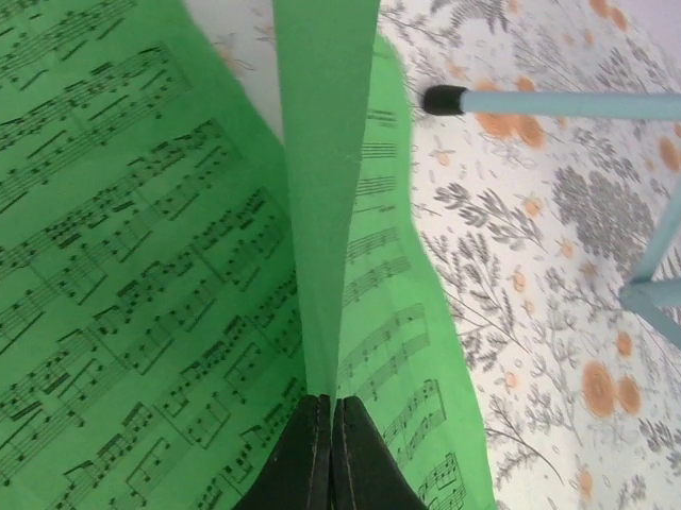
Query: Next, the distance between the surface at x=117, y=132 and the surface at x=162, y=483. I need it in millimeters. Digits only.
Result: 146
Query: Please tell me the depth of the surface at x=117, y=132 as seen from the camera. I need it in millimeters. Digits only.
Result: 193
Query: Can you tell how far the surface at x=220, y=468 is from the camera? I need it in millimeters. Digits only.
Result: 189
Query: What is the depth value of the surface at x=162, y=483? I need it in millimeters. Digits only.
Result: 177
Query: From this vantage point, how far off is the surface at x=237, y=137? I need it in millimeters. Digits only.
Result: 224
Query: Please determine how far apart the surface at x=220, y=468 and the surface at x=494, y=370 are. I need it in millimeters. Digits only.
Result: 178
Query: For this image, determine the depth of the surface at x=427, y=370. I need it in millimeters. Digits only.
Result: 251
